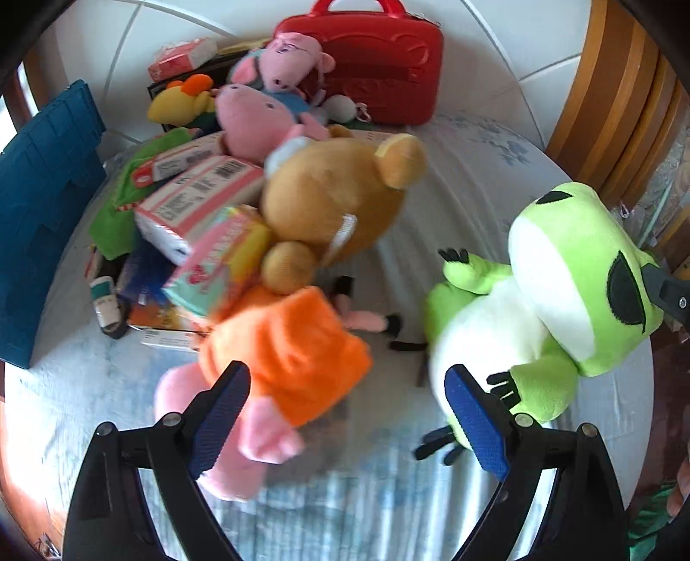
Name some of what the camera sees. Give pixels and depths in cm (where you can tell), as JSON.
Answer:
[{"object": "orange dress", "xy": [284, 349], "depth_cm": 15.4}, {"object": "big green frog plush", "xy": [560, 293]}, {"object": "red hard case", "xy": [370, 73], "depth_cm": 32.5}, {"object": "brown bear", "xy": [327, 206], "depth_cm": 16.3}, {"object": "blue crate", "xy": [38, 194]}]

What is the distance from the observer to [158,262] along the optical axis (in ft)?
0.701

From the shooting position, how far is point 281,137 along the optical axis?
22.4 cm

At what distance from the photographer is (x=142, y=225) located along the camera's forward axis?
7.26 inches

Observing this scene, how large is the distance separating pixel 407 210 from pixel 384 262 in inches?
3.54

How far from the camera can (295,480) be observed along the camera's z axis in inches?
7.11

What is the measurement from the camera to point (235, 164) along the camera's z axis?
224mm

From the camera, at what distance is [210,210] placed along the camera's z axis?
0.616 feet

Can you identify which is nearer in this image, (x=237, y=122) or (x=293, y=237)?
(x=293, y=237)

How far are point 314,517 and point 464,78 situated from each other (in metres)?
0.805

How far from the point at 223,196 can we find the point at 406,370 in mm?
221

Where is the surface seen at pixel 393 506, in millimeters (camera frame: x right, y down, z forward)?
(42, 182, 167)

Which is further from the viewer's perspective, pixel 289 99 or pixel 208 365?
pixel 289 99

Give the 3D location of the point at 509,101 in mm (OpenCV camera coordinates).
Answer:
(427, -492, 448)

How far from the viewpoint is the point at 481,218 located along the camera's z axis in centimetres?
31.6

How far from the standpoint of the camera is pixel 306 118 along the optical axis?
280 mm

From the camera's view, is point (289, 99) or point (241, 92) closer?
point (241, 92)

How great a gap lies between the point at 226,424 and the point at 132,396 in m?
0.240
